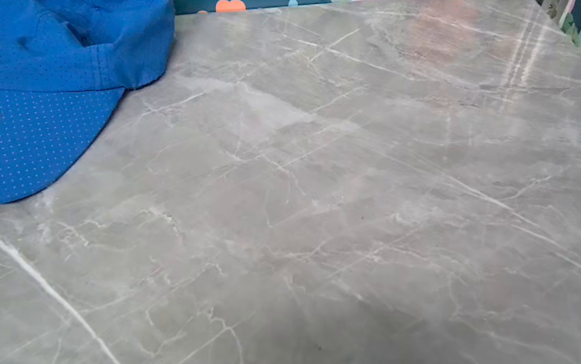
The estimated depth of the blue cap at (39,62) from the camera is 273 millimetres.
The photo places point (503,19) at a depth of 363 millimetres.
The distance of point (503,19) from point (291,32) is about 196 millimetres.
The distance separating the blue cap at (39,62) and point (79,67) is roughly 25 millimetres.
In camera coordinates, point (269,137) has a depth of 279 millimetres.
